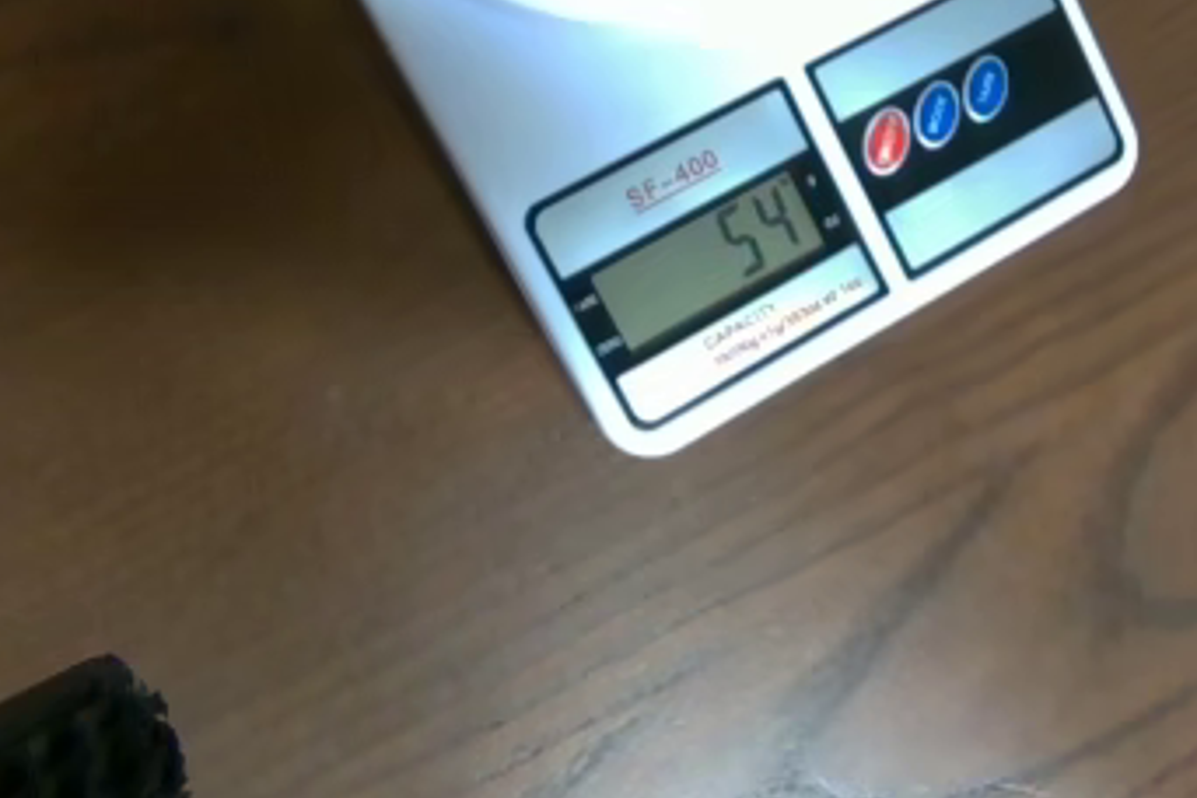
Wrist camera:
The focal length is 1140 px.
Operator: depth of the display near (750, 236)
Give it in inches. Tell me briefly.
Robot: Approximately 10.0 inches.
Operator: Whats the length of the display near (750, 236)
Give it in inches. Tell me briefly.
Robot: 2.0 inches or so.
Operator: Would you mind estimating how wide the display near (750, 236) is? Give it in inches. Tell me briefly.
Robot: 0.8 inches or so.
